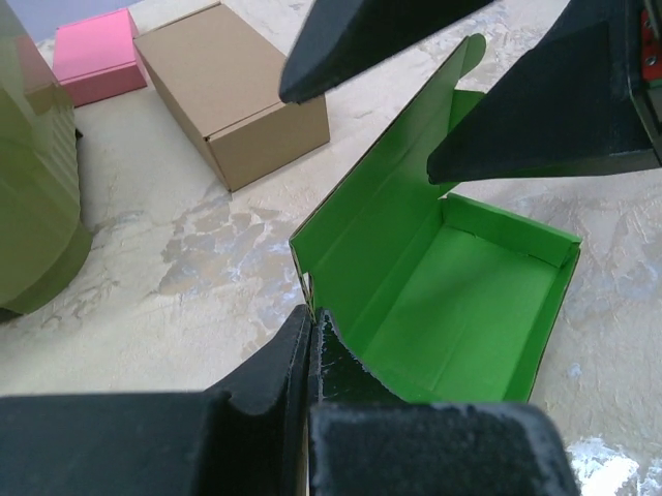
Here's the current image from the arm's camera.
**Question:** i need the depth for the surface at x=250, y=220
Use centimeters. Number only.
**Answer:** 29.1

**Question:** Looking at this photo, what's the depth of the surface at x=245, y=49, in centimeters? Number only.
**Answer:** 32.4

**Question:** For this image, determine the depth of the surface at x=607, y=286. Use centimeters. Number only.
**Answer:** 23.5

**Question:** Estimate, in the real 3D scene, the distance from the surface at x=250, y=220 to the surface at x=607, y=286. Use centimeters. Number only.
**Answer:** 23.2

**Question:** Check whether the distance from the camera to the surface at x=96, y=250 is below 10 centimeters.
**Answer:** no

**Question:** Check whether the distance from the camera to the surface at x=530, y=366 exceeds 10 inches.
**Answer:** no

